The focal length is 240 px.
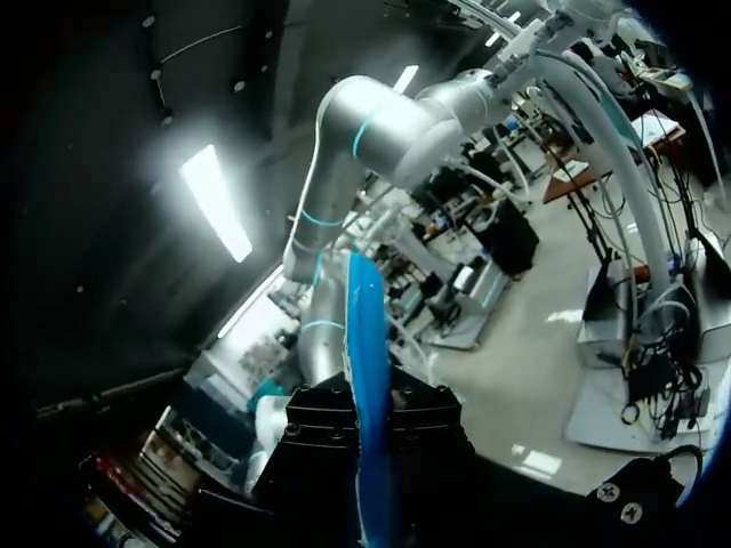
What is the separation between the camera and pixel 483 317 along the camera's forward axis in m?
1.739

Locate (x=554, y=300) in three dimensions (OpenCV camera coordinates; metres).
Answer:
(1.212, 0.134, 1.276)

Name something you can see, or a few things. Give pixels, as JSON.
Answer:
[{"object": "insole", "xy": [368, 365]}]

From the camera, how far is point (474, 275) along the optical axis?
6.042 feet

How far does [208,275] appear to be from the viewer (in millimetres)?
3740

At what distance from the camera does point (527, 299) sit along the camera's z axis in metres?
1.551

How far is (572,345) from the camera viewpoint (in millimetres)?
926

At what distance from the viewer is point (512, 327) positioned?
1495 millimetres

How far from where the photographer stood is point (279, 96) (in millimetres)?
1675

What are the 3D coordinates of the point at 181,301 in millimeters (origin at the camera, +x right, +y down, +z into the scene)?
(-3554, 394, 3428)

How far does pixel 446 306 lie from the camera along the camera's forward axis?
86.09 inches

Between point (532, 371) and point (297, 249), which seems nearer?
point (297, 249)

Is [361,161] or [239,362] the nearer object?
[361,161]

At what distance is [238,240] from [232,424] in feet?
7.781

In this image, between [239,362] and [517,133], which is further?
[239,362]

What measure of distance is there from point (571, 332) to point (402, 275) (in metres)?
3.084

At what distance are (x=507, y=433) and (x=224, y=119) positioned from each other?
326.7 cm

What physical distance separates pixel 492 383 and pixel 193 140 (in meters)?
3.176
